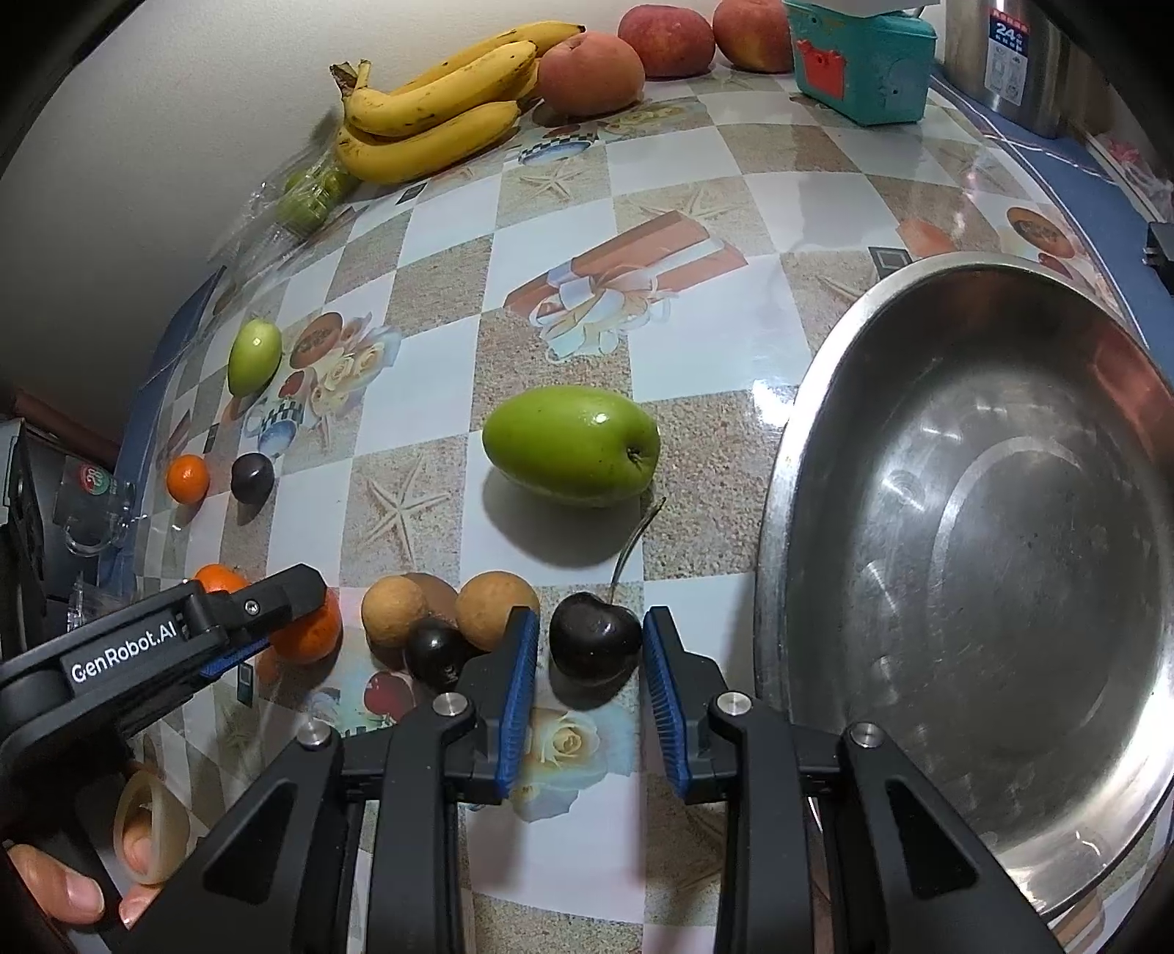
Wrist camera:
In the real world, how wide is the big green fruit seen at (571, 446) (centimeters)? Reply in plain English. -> In reality, the big green fruit seen at (571, 446) is 3.5 cm wide.
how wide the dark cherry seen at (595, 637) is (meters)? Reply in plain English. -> The span of the dark cherry seen at (595, 637) from edge to edge is 0.027 m.
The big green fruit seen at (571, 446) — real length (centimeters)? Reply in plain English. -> Lengthwise, the big green fruit seen at (571, 446) comes in at around 5.6 cm.
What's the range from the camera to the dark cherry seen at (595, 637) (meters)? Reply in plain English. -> From the lens, the dark cherry seen at (595, 637) is about 0.122 m away.
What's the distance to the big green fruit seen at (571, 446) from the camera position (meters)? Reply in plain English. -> The camera sees the big green fruit seen at (571, 446) at a depth of 0.123 m.
